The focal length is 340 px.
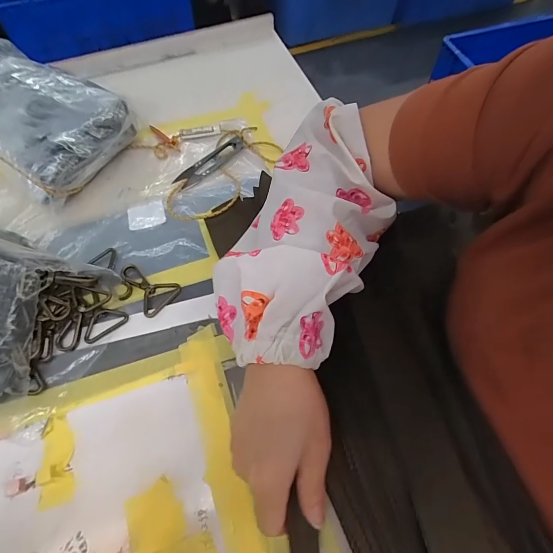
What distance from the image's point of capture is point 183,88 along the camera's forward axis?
58.0cm

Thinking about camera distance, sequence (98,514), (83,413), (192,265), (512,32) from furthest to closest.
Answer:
(512,32) > (192,265) > (83,413) > (98,514)

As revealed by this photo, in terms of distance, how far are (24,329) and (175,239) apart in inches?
6.32

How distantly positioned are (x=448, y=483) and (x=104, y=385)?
0.278 m

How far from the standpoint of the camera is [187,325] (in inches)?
12.52

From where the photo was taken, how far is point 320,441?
8.05 inches

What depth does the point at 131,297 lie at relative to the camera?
0.335m

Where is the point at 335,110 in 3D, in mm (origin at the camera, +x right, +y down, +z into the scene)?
(44, -123, 250)

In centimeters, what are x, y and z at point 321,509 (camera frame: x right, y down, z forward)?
(2.8, 14.7, 21.4)

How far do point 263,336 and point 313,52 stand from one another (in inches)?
89.73

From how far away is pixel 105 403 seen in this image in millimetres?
287

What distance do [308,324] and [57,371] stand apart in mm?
240

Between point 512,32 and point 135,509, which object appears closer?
point 135,509

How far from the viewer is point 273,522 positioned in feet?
0.672

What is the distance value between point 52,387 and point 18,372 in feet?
0.109

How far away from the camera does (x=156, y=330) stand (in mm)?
317

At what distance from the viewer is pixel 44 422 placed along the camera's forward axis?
0.924ft

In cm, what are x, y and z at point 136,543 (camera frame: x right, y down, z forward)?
(-10.1, 19.2, 24.3)

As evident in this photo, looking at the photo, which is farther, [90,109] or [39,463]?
[90,109]

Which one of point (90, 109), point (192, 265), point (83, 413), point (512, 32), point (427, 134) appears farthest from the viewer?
point (512, 32)

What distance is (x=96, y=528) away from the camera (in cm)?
24.9

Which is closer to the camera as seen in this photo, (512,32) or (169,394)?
(169,394)

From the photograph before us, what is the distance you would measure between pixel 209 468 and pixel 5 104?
434 millimetres
